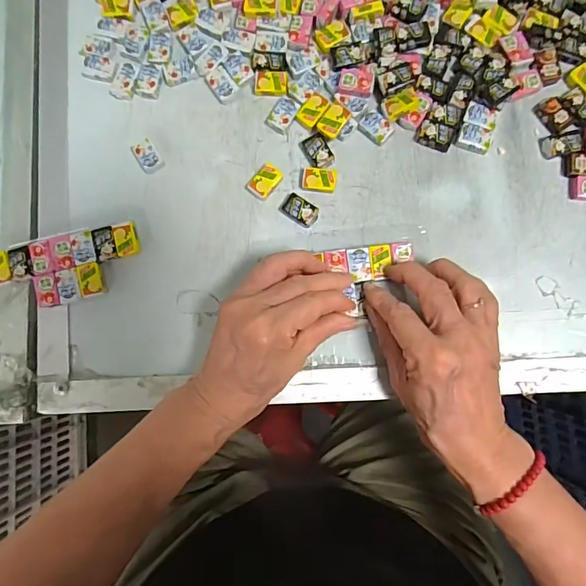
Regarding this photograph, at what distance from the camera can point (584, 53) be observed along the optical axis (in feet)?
1.096

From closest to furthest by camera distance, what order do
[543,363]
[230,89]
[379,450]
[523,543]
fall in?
[523,543], [543,363], [230,89], [379,450]

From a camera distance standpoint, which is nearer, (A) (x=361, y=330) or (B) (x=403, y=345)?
(B) (x=403, y=345)

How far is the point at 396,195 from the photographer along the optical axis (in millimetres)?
335

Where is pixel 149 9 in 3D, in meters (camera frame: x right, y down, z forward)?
(-0.117, -0.232, 0.356)

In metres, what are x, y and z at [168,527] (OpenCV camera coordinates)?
(-0.114, 0.214, 0.395)

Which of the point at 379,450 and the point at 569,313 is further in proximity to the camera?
the point at 379,450

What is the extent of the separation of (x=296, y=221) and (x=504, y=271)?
162 millimetres

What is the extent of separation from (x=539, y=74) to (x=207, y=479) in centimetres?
45.5

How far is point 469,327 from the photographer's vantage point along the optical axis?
0.895ft

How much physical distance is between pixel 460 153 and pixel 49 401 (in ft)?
1.211

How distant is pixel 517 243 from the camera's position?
1.068 feet

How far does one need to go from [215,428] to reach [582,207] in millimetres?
312

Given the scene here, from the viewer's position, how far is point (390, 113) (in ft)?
1.088

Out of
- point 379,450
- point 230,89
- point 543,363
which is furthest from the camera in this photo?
point 379,450

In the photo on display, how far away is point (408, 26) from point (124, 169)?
24.9 centimetres

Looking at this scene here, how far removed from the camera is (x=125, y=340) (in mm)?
334

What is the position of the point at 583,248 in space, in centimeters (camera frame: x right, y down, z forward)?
(21.8, -3.3, 32.4)

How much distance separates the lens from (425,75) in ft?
1.114

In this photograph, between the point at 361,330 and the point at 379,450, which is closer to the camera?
the point at 361,330

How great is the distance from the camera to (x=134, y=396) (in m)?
0.329

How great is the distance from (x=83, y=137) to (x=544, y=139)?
36.5cm

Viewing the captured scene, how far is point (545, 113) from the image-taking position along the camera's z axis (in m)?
0.332
